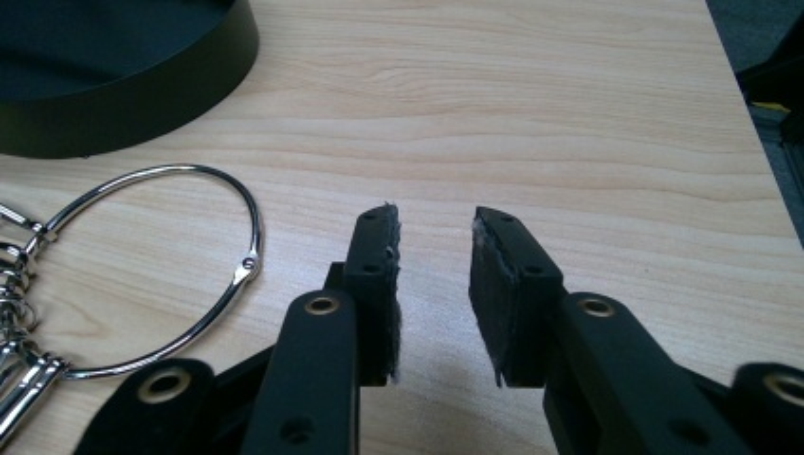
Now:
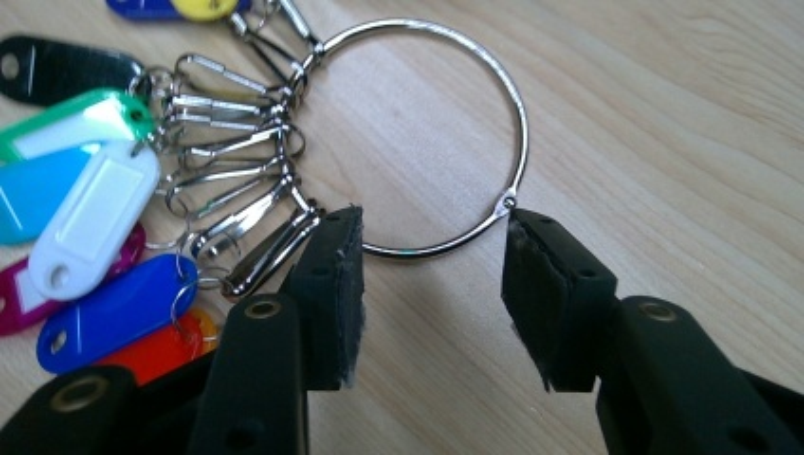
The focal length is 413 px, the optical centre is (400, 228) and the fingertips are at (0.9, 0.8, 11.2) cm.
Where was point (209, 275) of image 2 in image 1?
out of view
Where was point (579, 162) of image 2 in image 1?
[313, 205]
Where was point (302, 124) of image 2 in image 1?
[37, 294]
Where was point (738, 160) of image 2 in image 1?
[451, 142]
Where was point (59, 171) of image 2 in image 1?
out of view
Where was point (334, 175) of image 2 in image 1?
[78, 323]
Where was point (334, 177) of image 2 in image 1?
[78, 324]
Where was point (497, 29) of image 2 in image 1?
[213, 148]
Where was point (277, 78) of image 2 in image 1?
[5, 269]
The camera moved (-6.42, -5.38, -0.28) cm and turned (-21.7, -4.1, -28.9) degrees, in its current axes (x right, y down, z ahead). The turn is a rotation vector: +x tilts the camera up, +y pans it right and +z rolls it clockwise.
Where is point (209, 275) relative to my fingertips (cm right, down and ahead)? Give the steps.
Match in image 1: out of view, so can't triangulate
Depth by eye ≈ 12.3 cm
Right of the camera = (x - centre x) * depth / focal length = (209 - 400) * 12.3 / 413 = -5.7 cm
Down from the camera = (y - centre y) * depth / focal length = (275 - 228) * 12.3 / 413 = 1.4 cm
From the fingertips = (right, down, depth) - fingertips = (-5.7, 1.4, 12.3) - (0.9, 0.8, 11.2) = (-6.6, 0.6, 1.1) cm
Between the fingers? no
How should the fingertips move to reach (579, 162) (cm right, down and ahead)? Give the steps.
Match in image 1: (313, 205)
Lens distortion: small
Without the rotation = (313, 205) rotated by (21.7, 4.1, 28.9) degrees = (400, 7)
Parallax in x = 400 - 579 = -179 px
Pixels from centre = 400 - 400 = 0 px
Depth = (focal length * move right - pixels from centre * move ahead) / parallax = (413 * (-6.42) - 0 * (-0.28)) / (-179) = (-2651.46 - 0) / (-179) = -2651.46 / (-179) = 14.8 cm
Right of the camera = (x - centre x) * depth / focal length = (579 - 400) * 14.8 / 413 = 6.4 cm
Down from the camera = (y - centre y) * depth / focal length = (162 - 228) * 14.8 / 413 = -2.4 cm
From the fingertips = (right, down, depth) - fingertips = (6.4, -2.4, 14.8) - (0.9, 0.8, 11.2) = (5.5, -3.2, 3.6) cm
Between the fingers? no
